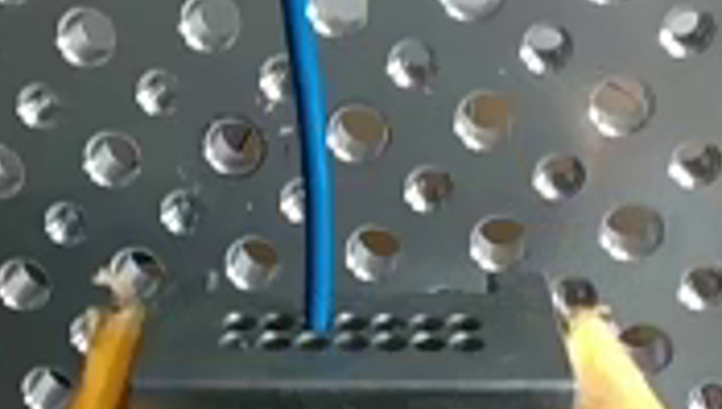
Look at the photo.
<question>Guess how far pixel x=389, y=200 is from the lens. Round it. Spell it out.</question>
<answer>Twenty centimetres</answer>
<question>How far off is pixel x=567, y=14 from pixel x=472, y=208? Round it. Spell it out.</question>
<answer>Three centimetres</answer>
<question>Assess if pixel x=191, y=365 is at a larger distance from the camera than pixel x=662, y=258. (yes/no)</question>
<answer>No</answer>
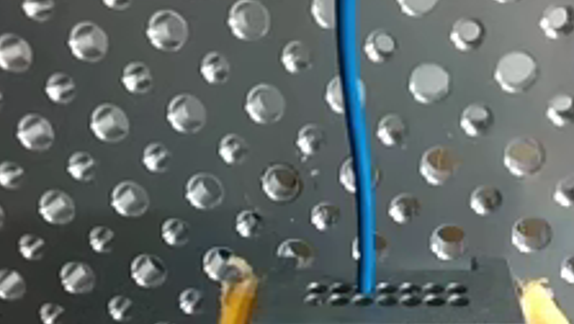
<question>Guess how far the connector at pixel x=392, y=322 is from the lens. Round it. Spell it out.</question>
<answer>Eleven centimetres</answer>
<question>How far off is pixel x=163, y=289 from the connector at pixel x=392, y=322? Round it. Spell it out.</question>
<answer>Eleven centimetres</answer>
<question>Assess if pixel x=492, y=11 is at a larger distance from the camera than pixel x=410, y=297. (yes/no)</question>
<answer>Yes</answer>
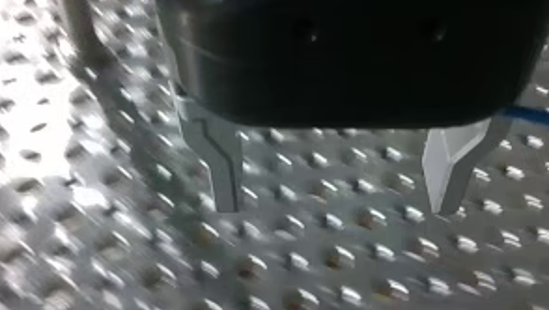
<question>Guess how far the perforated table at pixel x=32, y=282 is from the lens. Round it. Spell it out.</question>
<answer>Seventeen centimetres</answer>
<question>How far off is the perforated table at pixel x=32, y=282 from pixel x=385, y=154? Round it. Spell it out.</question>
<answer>Thirteen centimetres</answer>
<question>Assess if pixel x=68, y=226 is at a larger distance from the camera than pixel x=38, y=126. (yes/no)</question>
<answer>No</answer>
